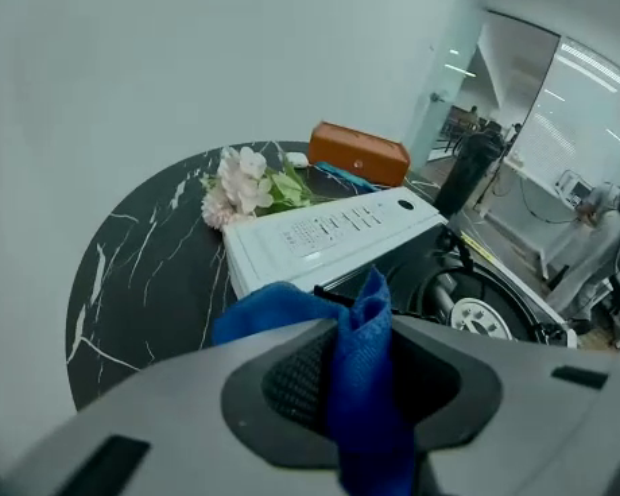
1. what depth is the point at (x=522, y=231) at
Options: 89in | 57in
57in
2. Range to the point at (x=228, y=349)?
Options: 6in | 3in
3in
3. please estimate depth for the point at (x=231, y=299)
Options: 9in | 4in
9in
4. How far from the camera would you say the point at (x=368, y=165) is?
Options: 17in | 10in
17in
